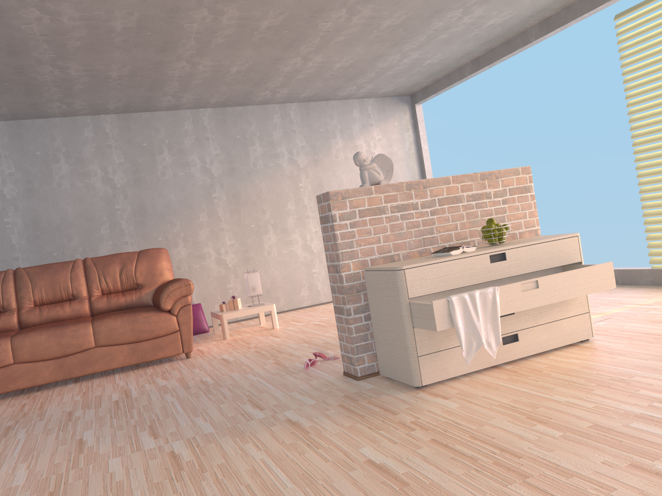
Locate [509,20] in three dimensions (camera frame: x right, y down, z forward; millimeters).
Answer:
(1603, -2041, 5183)

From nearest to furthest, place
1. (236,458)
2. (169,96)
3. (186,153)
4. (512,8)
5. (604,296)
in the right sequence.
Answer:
(236,458)
(604,296)
(512,8)
(169,96)
(186,153)

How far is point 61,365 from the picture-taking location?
14.3ft

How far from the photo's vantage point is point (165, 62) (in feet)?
16.0

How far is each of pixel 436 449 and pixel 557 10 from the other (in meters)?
4.47

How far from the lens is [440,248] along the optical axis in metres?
3.43

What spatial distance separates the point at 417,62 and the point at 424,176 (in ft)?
6.09

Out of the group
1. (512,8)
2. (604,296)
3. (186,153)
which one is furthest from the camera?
(186,153)

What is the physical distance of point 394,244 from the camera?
331 centimetres

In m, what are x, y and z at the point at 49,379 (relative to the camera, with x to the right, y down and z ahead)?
(-2.11, 0.99, 4.33)

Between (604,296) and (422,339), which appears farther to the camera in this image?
(604,296)

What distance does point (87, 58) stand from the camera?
14.8 feet

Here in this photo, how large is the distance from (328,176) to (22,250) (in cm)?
346

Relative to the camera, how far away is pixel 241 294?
21.9 feet

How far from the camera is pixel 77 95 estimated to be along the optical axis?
538cm

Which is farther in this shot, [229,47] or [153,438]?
[229,47]

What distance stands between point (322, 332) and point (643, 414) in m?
3.13

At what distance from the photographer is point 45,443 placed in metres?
2.93

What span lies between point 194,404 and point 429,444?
5.22ft

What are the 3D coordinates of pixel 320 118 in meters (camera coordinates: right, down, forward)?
(-0.13, -1.60, 7.12)

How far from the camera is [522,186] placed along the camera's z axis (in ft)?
12.0

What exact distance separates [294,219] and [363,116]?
1629mm

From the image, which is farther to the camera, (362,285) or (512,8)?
(512,8)
